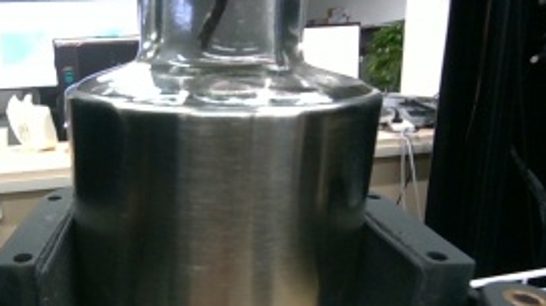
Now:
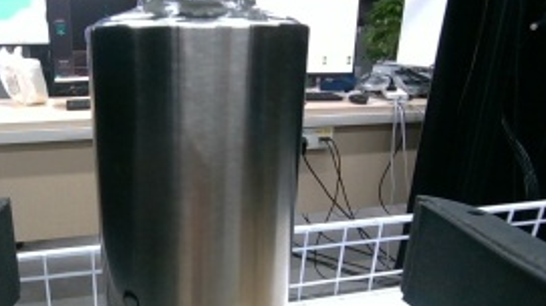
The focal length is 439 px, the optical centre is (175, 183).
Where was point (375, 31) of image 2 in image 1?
[377, 59]
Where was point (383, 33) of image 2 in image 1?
[386, 61]
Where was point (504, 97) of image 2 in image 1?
[511, 128]
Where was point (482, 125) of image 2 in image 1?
[491, 157]
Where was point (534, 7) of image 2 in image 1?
[533, 40]
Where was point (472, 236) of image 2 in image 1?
on the gripper
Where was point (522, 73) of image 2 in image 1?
[528, 104]
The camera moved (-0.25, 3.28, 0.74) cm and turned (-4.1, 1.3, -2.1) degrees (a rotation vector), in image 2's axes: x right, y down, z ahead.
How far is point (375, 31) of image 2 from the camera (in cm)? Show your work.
Match in image 1: (377, 59)
Lens distortion: small
With the camera's turn undone = (377, 59) rotated by (4.1, -1.3, 2.1) degrees = (374, 33)
Shift in y = 33 - 31 = 2 px, too small to triangulate
Depth ≈ 361.3 cm
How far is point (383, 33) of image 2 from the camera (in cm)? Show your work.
Match in image 1: (386, 61)
Lens distortion: small
With the camera's turn undone = (386, 61) rotated by (4.1, -1.3, 2.1) degrees = (383, 36)
Shift in y = 36 - 33 = 3 px, too small to triangulate
Depth ≈ 358.0 cm
